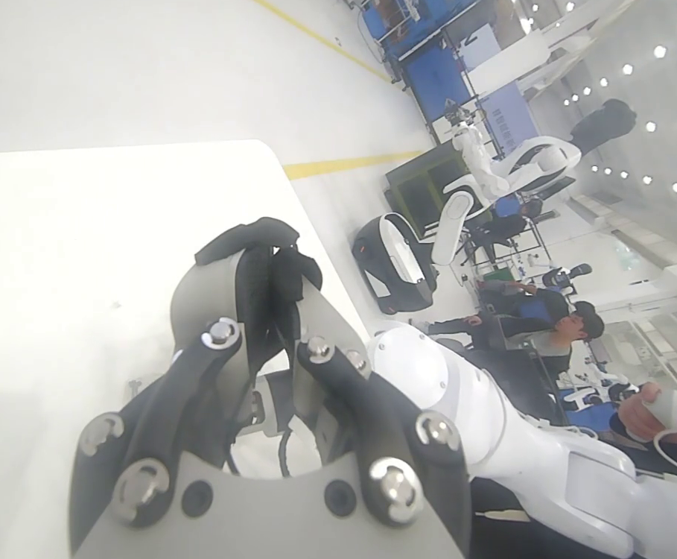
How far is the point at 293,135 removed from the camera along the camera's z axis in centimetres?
228.3

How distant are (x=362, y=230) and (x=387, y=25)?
200.94 inches

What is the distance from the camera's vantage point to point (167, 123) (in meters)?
1.315

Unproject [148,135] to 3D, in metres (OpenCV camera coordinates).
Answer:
(-0.784, -0.595, 1.209)

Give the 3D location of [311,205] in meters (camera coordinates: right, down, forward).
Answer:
(-0.200, -0.503, 2.189)

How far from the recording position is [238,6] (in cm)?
219.6

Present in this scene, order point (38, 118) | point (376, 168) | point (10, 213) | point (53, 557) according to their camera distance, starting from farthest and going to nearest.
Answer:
point (376, 168) > point (38, 118) > point (10, 213) > point (53, 557)

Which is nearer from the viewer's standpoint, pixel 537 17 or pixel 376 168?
pixel 376 168

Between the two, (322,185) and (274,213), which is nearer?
(274,213)

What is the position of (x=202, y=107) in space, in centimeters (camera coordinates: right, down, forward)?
(-69.8, -88.1, 154.5)

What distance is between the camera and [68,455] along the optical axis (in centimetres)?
25.4

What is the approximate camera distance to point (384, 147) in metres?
4.085

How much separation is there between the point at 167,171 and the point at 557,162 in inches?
76.66

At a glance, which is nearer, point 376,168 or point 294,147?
point 294,147

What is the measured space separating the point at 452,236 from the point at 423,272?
314 mm

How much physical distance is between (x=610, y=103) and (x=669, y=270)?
19.572ft

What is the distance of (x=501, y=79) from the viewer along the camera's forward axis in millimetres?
6368

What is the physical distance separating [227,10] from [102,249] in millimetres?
2530

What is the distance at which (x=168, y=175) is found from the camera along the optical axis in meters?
0.434

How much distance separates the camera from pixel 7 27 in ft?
2.762

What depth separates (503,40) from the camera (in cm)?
619.9

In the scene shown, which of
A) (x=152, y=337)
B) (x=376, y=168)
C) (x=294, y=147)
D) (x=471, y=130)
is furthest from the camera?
(x=376, y=168)

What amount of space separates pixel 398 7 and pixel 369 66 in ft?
5.086
